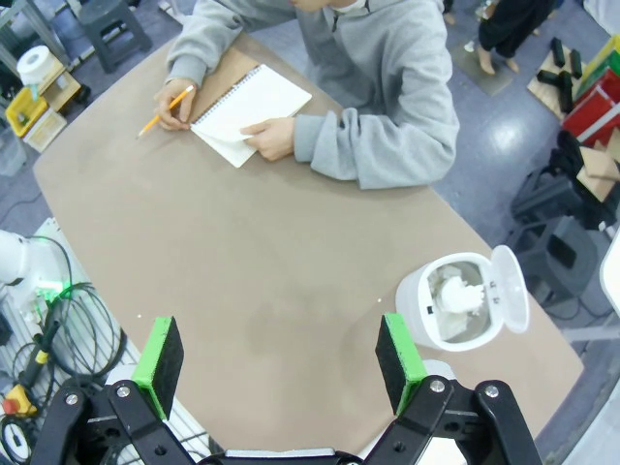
Q1. Which of point column 571, row 275 or point column 516, row 77 is the shorter distance from the camera?
(1) point column 571, row 275 (2) point column 516, row 77
A1. 1

Q2. Straight-line distance, point column 486, row 198 to point column 516, row 77?
(1) 0.935 meters (2) 2.005 meters
A2. 1

Q3. Where along the depth axis is point column 172, row 84, counting from the camera?
(1) 0.331 meters (2) 0.178 meters (3) 0.613 meters (4) 1.137 meters
A3. 3

Q4. Of point column 49, row 55 and point column 73, row 289, which is a longer way from the camera?
(1) point column 49, row 55 (2) point column 73, row 289
A4. 1

Q5. In the actual world, point column 49, row 55 is how far from point column 172, row 84?
(1) 0.934 meters (2) 1.490 meters
A5. 2

Q6. Which object, point column 126, row 229 or point column 486, row 198, has more distance to the camera?
(1) point column 126, row 229 (2) point column 486, row 198
A6. 2

